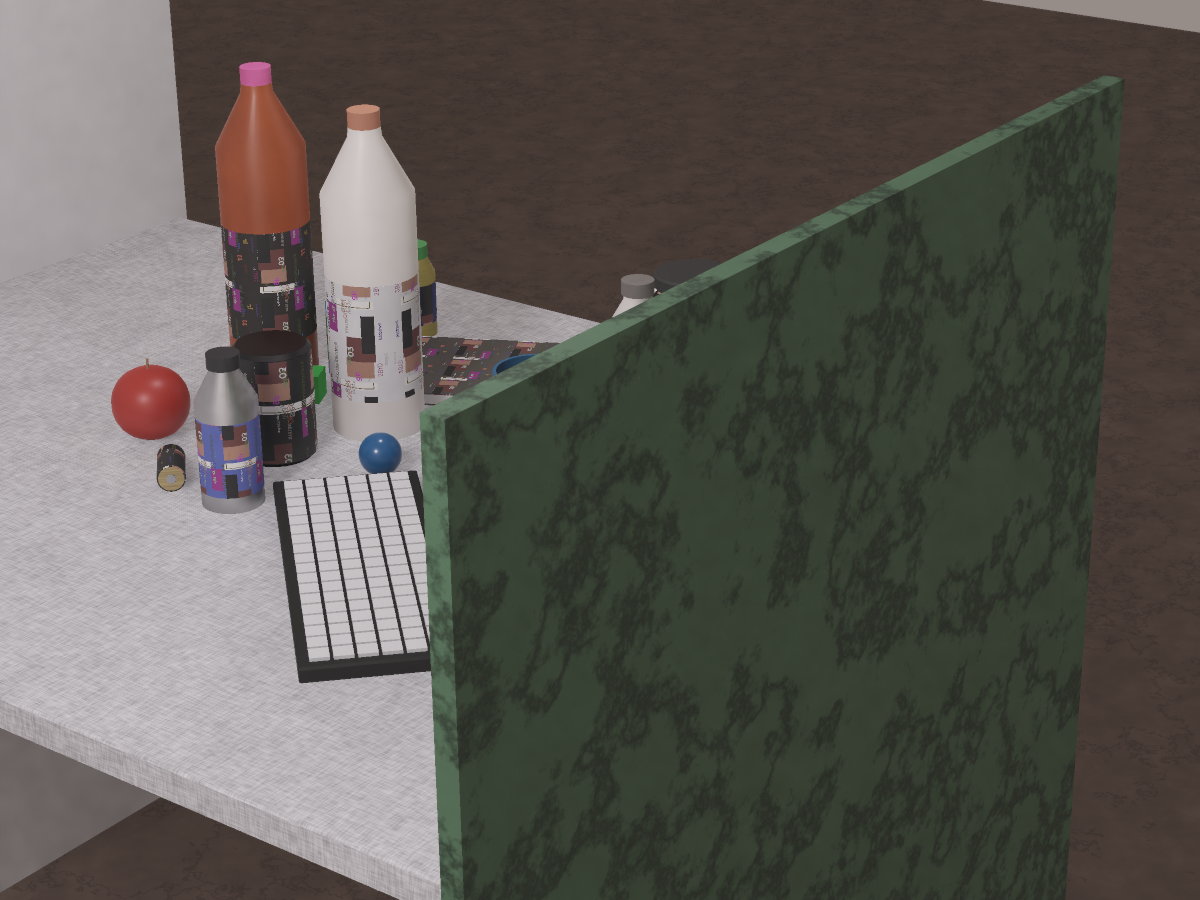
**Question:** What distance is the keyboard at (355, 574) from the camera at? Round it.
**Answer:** 2.1 metres

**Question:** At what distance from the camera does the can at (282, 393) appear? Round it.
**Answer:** 2.3 metres

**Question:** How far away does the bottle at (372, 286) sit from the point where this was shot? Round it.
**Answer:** 2.3 metres

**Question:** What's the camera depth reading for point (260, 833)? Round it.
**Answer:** 1.8 metres

